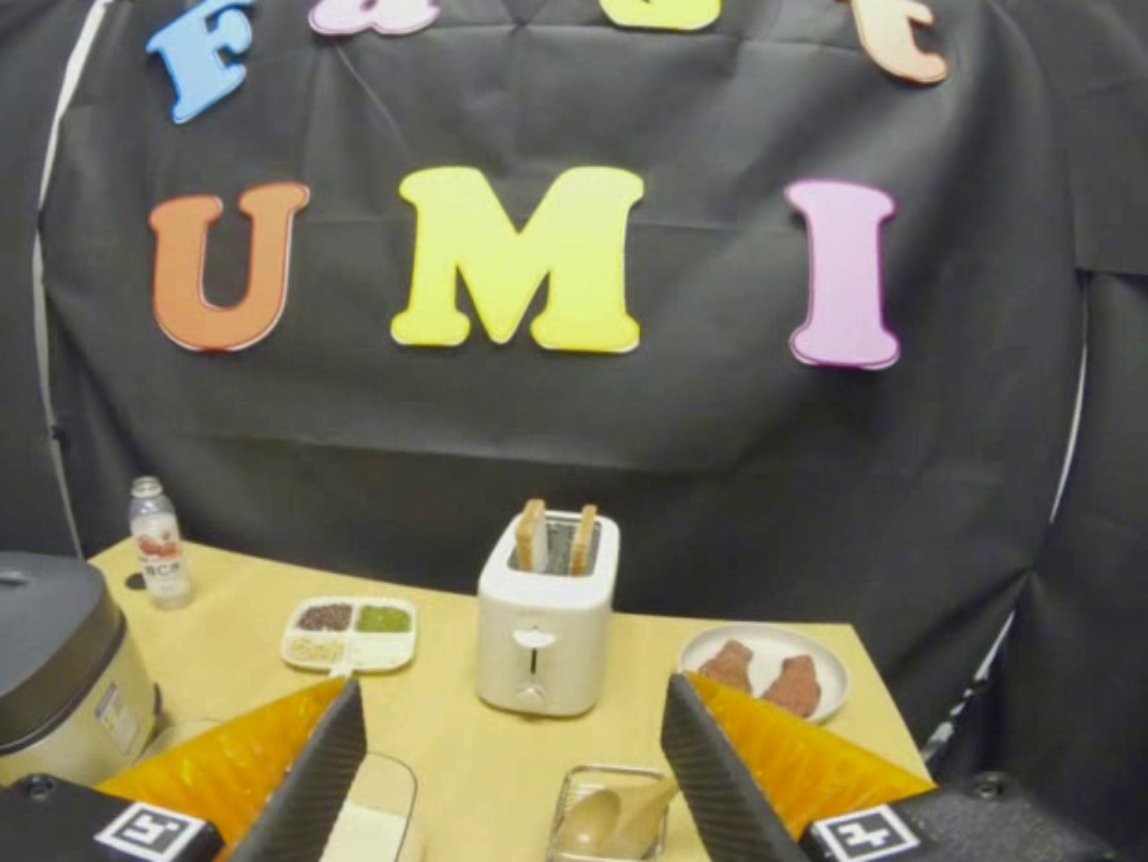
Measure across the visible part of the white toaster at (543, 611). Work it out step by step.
Real span ≈ 11.5 cm
Edge pixels: (480, 603), (606, 620)
Span in pixels = sqrt((606 - 480)^2 + (620 - 603)^2) = 127 px
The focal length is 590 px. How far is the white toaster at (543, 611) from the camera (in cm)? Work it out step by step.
Depth = focal length * real span / span in pixels = 590 * 11.5 / 127 = 53.4 cm
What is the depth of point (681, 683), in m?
0.139
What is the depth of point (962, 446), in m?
0.700
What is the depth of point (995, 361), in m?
0.661
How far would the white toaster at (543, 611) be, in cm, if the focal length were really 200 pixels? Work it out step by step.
Depth = focal length * real span / span in pixels = 200 * 11.5 / 127 = 18.1 cm
